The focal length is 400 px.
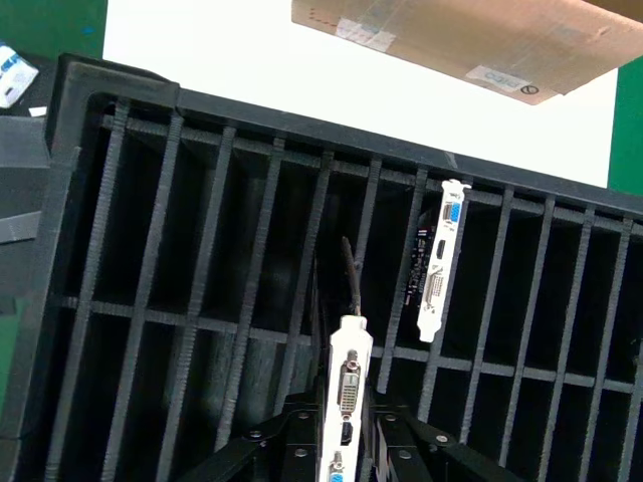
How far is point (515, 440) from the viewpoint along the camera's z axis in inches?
13.97

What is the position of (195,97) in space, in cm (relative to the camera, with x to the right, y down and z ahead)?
(-9.2, -10.4, 28.0)

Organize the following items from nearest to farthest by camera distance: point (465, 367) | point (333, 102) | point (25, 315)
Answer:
point (25, 315), point (465, 367), point (333, 102)

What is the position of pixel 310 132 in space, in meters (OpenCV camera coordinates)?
(-0.009, -0.082, 0.290)

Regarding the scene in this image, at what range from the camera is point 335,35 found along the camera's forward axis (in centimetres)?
43.1

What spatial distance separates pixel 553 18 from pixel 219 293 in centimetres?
36.2

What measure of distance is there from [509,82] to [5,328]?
1.277 meters

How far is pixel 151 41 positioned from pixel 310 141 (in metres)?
0.247

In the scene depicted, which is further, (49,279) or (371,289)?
(371,289)

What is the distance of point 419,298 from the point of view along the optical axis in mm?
301

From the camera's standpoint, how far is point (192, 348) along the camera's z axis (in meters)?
0.297

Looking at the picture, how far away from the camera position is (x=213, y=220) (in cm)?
29.6

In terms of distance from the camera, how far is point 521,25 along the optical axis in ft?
1.083

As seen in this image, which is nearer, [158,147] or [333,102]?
[158,147]

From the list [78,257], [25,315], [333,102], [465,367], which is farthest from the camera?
[333,102]

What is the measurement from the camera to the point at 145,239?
0.329m

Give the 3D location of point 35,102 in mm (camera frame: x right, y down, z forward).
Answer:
(-605, -296, 817)

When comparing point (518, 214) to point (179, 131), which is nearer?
point (179, 131)

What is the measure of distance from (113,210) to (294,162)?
142 mm

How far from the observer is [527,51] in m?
0.362

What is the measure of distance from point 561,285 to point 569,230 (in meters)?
0.049

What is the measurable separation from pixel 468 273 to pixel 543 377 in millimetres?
107

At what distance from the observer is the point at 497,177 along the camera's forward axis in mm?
305
